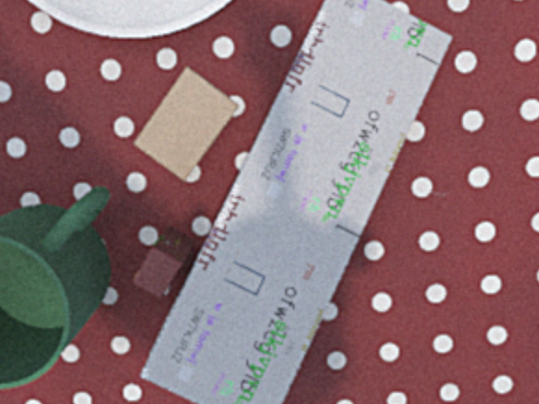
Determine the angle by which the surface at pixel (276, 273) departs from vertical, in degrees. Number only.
71
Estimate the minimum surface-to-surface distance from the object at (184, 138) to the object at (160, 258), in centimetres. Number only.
3.1
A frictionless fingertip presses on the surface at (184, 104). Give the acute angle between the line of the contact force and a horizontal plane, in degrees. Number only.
90
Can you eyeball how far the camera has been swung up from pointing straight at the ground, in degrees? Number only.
10
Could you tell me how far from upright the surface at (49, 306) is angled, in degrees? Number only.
90
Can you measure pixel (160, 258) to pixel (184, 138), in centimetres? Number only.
7.9
